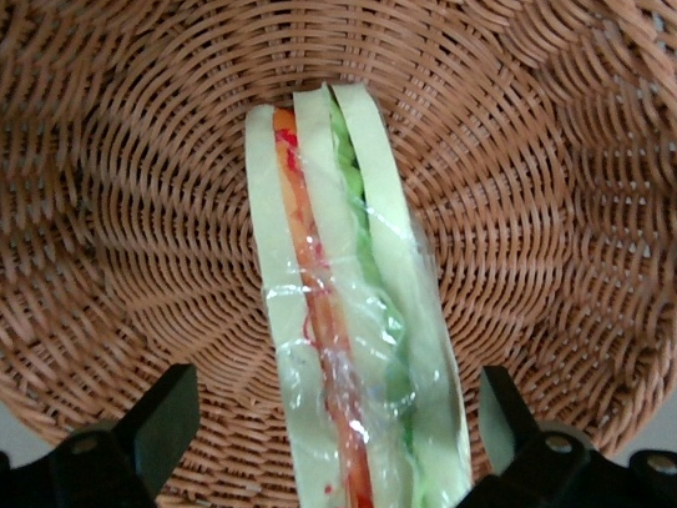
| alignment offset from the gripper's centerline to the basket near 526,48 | right by 66 millimeters, then up by 110 millimeters |
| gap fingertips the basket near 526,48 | 131 millimeters |
